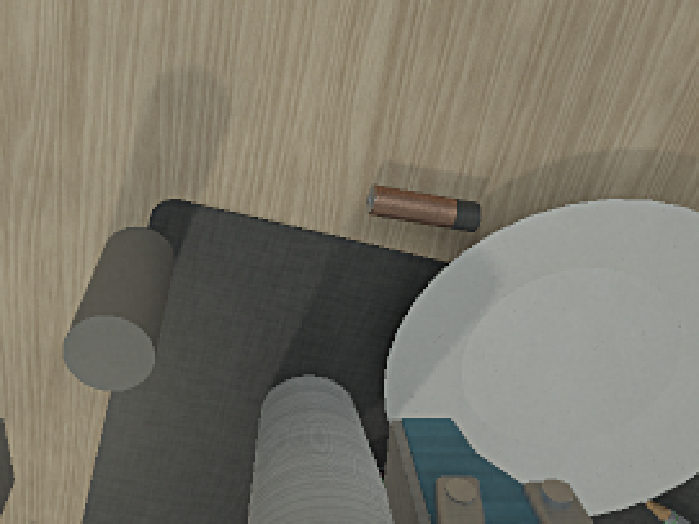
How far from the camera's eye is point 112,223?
0.975ft

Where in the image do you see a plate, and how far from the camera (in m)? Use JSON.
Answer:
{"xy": [597, 347], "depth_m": 0.364}

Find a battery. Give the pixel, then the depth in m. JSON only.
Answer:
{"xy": [424, 207], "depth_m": 0.301}

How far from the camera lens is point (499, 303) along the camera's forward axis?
342 mm

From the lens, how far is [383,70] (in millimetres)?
280

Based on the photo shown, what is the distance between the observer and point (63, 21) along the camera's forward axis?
248mm

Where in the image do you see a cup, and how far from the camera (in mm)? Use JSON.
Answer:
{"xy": [321, 507], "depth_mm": 274}

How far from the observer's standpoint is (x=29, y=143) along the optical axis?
10.69 inches

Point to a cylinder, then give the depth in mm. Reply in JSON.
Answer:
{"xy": [122, 311], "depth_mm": 240}
